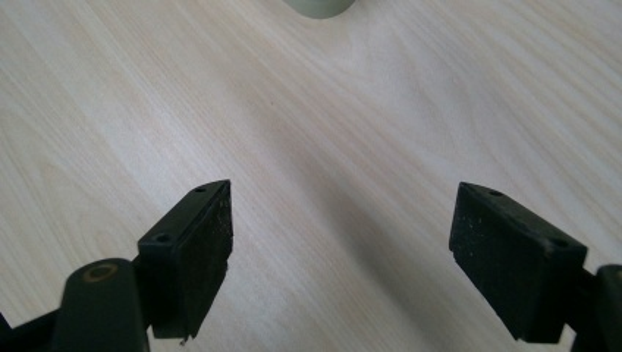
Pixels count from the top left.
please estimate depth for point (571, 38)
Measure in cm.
15.1 centimeters
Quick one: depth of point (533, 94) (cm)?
15.2 centimeters
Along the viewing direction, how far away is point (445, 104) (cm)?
15.6 centimeters
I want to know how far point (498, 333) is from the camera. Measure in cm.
14.9 centimeters
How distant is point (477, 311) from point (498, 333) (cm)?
1.4 centimeters
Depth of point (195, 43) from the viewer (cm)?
17.1 centimeters
